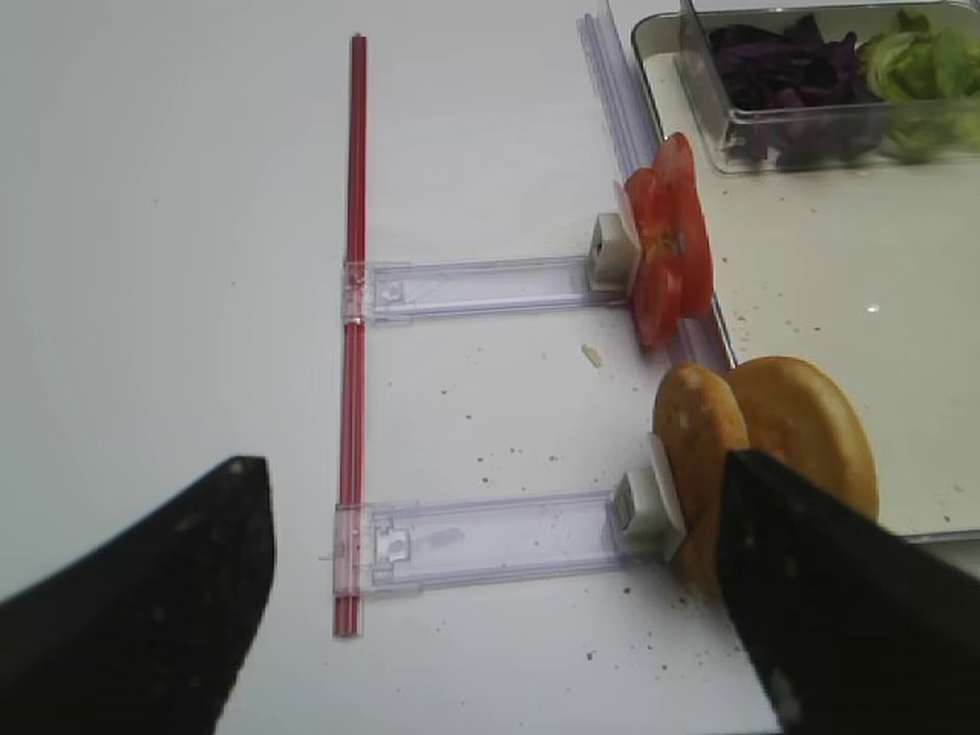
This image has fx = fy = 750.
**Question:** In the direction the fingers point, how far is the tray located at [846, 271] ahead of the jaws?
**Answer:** Approx. 29.2 cm

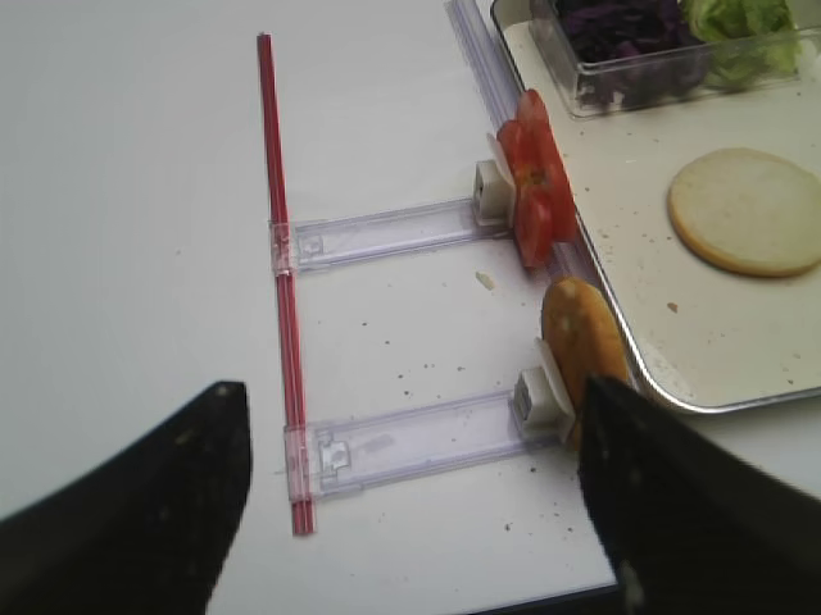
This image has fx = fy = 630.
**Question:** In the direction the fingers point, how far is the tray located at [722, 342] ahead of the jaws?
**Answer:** Approx. 21.2 cm

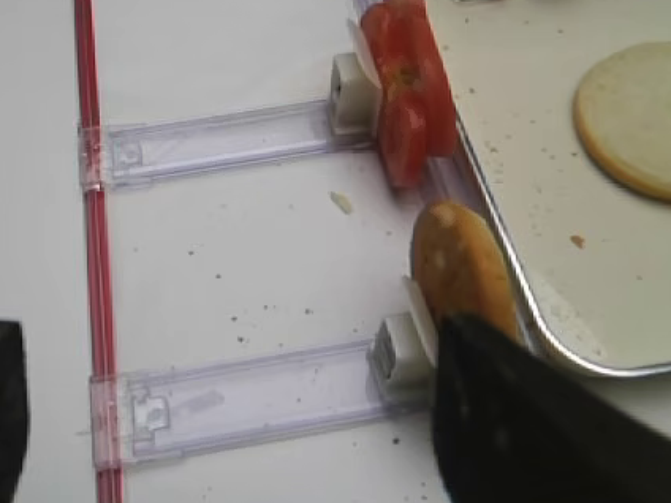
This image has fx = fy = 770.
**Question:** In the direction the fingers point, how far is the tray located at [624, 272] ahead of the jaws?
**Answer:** Approx. 21.0 cm

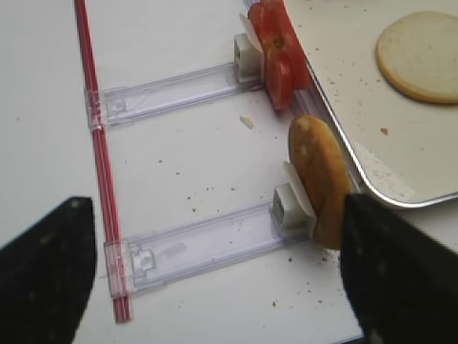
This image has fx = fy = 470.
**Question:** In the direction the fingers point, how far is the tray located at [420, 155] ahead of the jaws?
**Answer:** Approx. 21.9 cm

